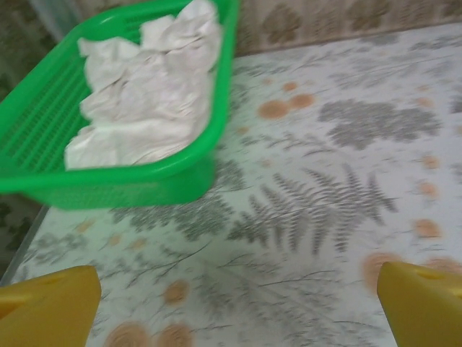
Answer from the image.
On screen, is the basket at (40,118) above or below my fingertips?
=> above
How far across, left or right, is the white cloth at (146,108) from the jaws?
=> 125 millimeters left
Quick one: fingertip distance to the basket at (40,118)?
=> about 359 millimeters
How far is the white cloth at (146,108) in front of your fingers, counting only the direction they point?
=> about 326 millimeters
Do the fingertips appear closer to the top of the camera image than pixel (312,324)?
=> yes
